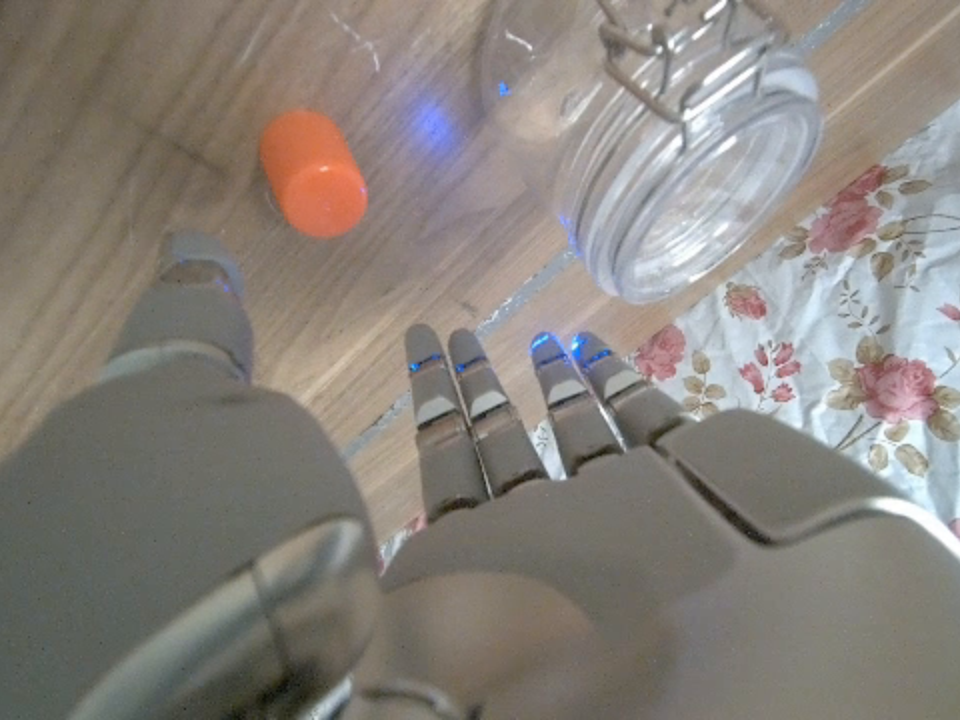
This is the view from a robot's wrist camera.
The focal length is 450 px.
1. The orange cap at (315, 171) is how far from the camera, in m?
Somewhere near 0.131 m.
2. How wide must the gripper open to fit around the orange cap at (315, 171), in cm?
Probably around 2.5 cm.
